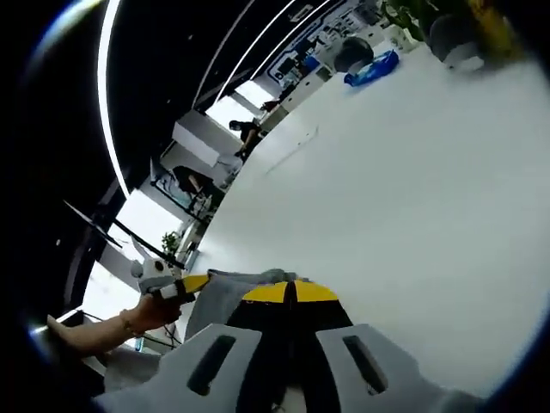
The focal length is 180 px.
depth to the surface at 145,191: 367.4 cm
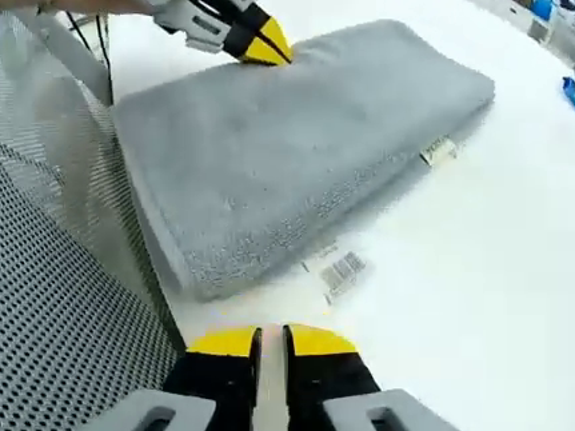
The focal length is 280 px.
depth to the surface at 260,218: 14.7 cm
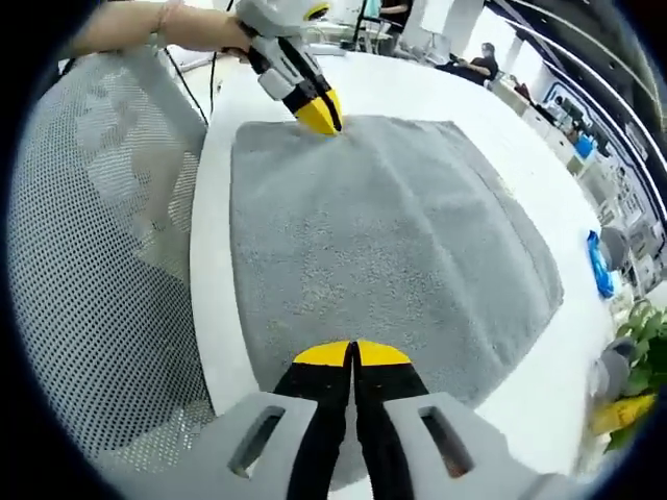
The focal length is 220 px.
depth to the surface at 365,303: 15.0 cm
